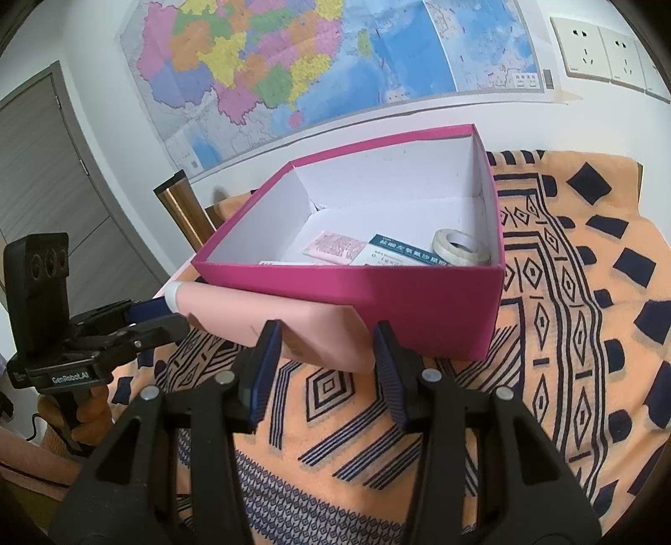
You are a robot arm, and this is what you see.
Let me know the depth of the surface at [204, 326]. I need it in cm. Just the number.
16.9
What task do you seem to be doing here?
Handling a tube beside an open box
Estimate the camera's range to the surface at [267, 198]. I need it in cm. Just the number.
36.7
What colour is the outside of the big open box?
The outside of the open box is bright pink.
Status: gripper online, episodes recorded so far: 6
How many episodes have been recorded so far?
6 episodes
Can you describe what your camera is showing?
An open box holding a few small items and a roll of tape sits on a patterned cloth with a tube in front of it, while black gripper jaws reach in, another hand-held gripper is at the left, and a map hangs on the wall behind.
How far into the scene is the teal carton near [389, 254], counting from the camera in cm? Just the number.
21.7
